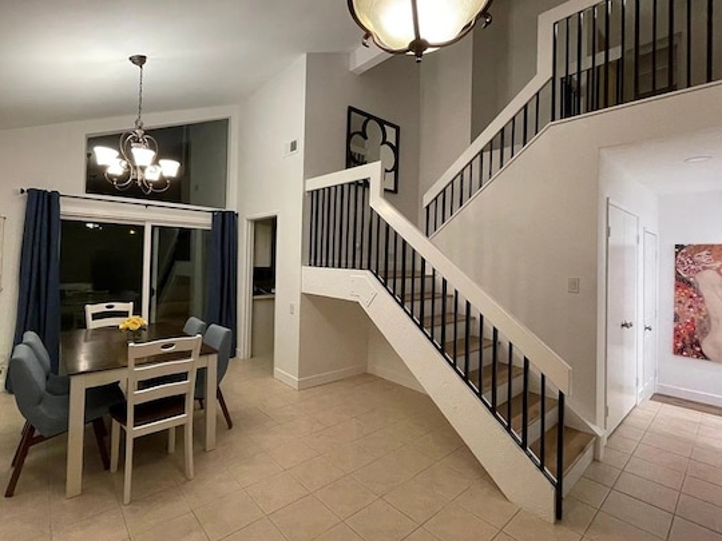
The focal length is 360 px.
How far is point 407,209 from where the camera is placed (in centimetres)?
528

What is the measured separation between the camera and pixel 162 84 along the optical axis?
3747 mm

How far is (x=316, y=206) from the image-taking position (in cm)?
413

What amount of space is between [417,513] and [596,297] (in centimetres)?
203

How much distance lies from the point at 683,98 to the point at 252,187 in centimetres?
452

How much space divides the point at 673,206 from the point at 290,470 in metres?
5.05

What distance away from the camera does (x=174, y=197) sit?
5.03m

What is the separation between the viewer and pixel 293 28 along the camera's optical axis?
3.42 metres

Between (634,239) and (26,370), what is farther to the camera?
(634,239)

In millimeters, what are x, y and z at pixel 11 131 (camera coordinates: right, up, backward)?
(-3842, 1533, -3826)

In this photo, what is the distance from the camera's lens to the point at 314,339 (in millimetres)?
4304

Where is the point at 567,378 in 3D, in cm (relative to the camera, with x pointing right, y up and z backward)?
(116, -60, -208)

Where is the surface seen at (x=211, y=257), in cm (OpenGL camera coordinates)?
(-213, 20, -511)

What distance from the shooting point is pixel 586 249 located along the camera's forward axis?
2888 millimetres

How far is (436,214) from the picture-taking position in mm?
4453

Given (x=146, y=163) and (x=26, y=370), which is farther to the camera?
(x=146, y=163)

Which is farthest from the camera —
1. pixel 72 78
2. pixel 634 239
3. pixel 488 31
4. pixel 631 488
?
pixel 488 31

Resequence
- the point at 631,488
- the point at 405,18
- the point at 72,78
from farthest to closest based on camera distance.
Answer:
1. the point at 72,78
2. the point at 631,488
3. the point at 405,18

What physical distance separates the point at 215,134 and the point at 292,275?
2.83m

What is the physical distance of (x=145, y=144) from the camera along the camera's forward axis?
3141mm

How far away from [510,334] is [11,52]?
387 cm

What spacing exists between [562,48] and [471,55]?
1.07m

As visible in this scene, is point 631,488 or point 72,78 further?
point 72,78
